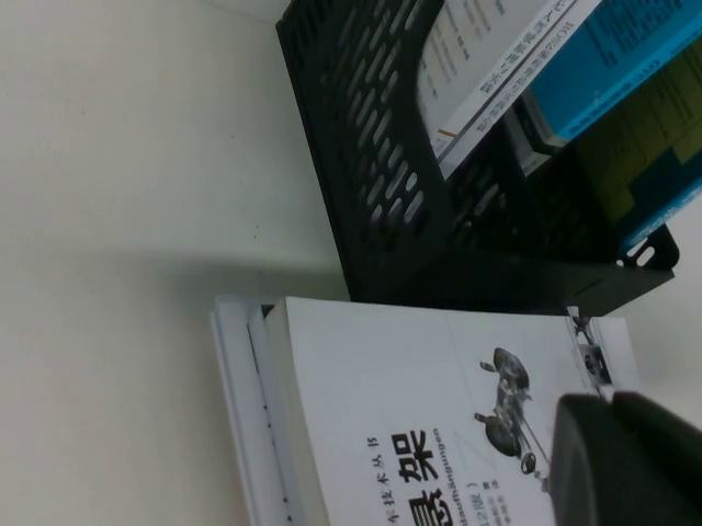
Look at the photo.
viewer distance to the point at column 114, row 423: 0.32 meters.
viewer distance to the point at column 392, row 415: 0.31 meters.
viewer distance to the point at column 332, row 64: 0.47 meters.
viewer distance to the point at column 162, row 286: 0.38 meters.
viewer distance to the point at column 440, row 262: 0.38 meters.
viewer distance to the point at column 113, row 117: 0.43 meters.
